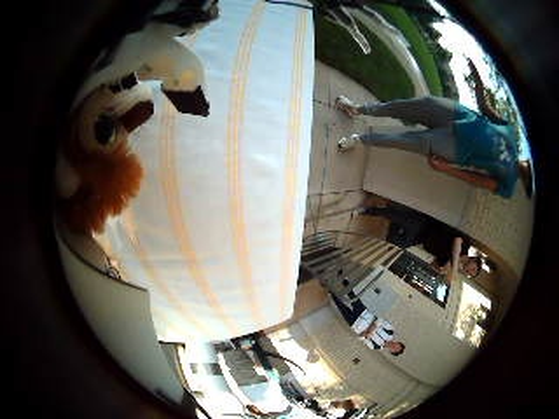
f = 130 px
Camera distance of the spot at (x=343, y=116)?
109.5 centimeters.
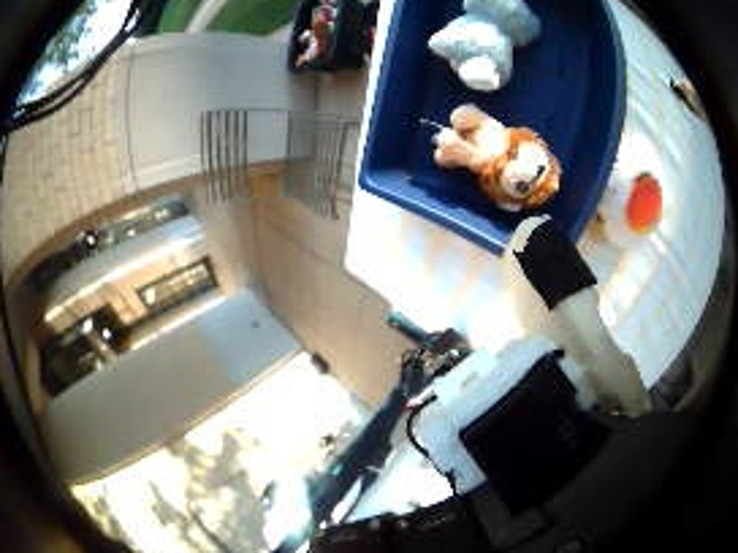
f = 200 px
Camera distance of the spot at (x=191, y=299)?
371.8 centimeters.
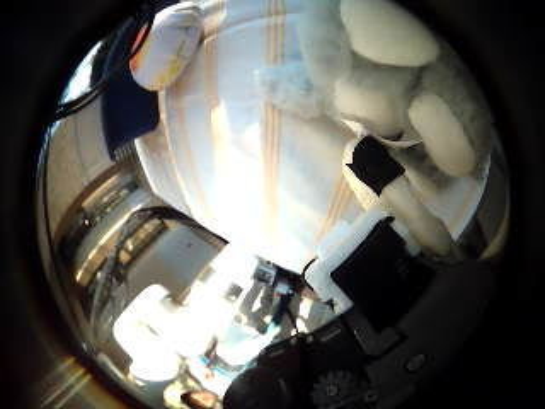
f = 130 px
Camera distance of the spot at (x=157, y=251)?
303.7 centimeters.
